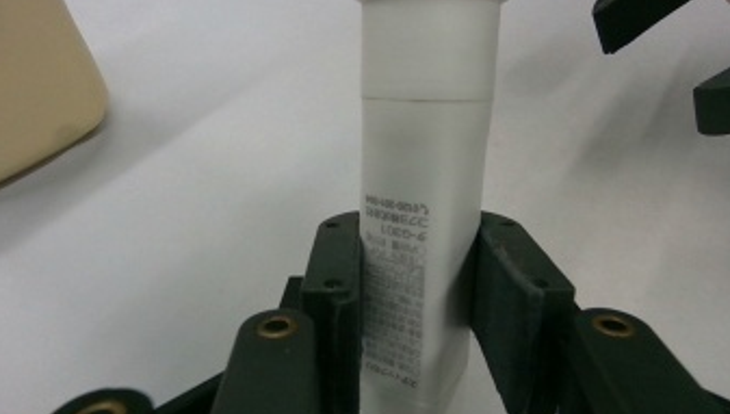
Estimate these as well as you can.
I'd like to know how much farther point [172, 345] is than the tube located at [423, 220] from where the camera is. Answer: About 7.5 cm.
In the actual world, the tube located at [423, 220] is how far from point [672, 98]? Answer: About 23.7 cm.
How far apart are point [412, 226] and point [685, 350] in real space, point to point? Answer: About 13.2 cm.
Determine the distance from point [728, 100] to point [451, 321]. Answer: About 11.9 cm.
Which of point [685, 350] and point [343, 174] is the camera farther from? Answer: Point [343, 174].
